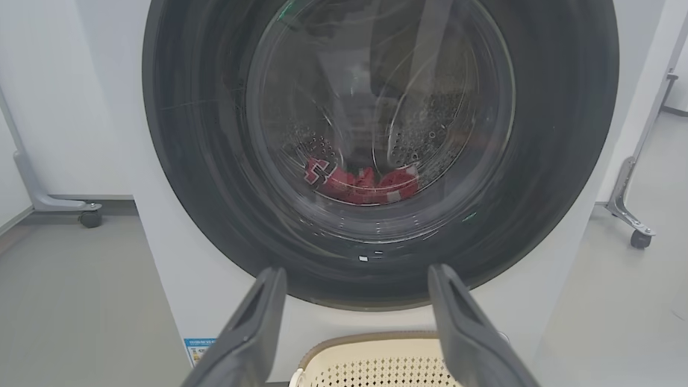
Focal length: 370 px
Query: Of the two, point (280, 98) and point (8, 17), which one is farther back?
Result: point (8, 17)
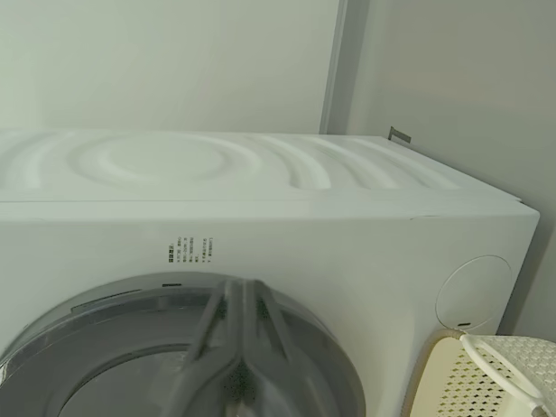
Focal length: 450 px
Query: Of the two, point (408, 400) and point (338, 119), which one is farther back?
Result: point (338, 119)
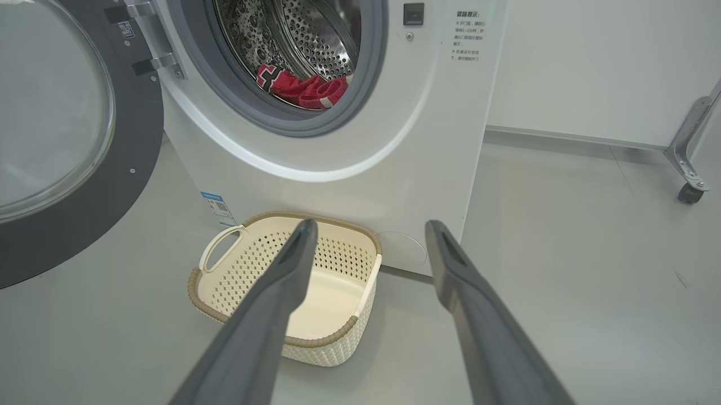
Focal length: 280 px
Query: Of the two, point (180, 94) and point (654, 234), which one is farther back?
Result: point (654, 234)
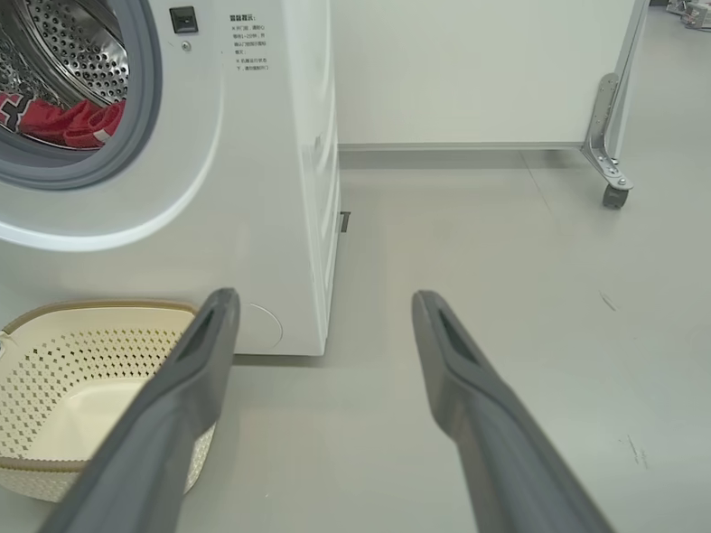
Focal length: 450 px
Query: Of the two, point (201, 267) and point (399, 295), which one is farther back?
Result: point (399, 295)
